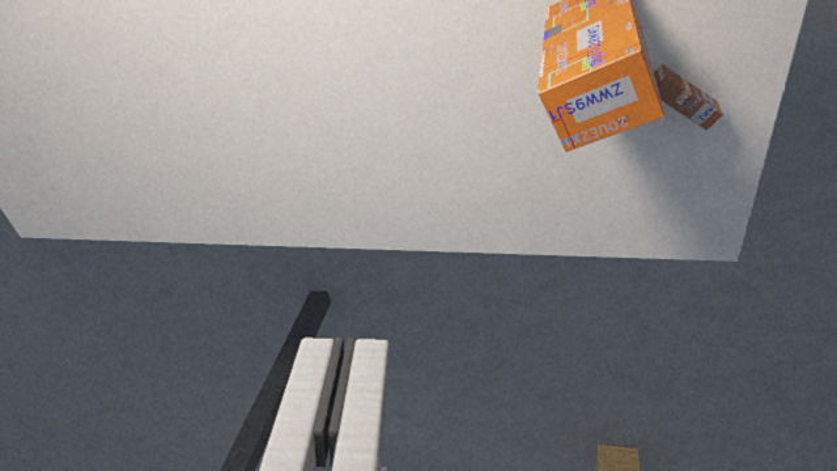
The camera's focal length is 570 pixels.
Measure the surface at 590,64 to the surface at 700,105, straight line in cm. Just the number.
22.7
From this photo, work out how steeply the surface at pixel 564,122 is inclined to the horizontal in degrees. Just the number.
0
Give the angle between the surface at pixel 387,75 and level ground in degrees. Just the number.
0
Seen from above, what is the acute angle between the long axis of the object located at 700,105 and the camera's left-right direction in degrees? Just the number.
28
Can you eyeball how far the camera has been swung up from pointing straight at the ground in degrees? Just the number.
41
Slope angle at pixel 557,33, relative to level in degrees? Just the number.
90
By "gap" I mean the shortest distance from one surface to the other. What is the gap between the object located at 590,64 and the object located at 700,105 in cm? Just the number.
5.0
